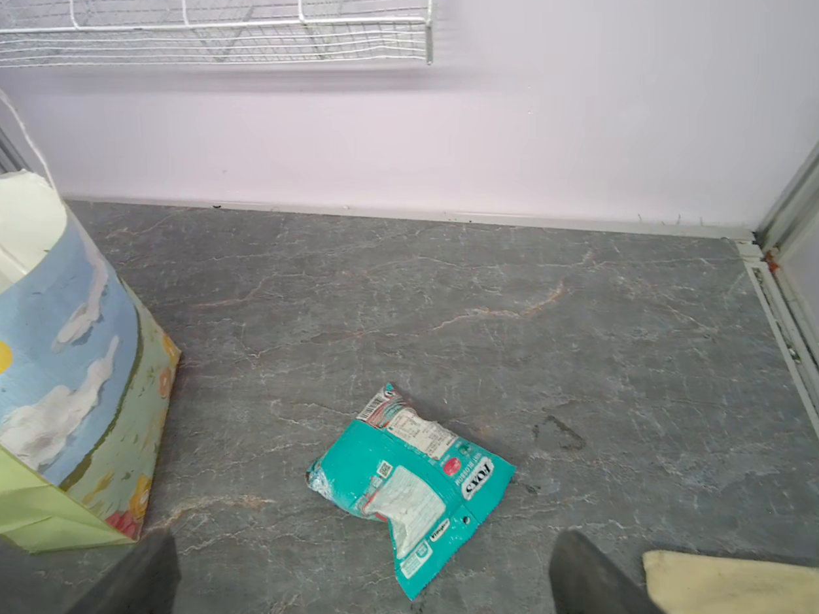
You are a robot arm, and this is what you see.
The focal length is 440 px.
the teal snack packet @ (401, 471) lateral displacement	0.038 meters right.
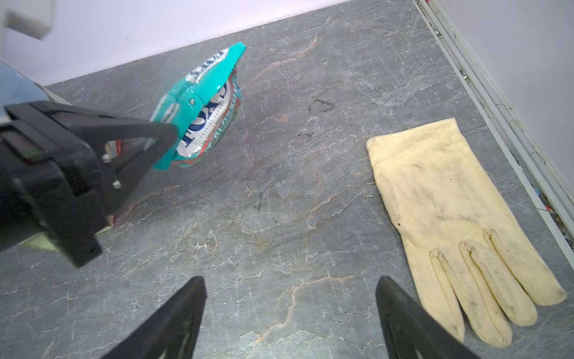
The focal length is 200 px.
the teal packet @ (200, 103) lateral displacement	0.077 meters left.
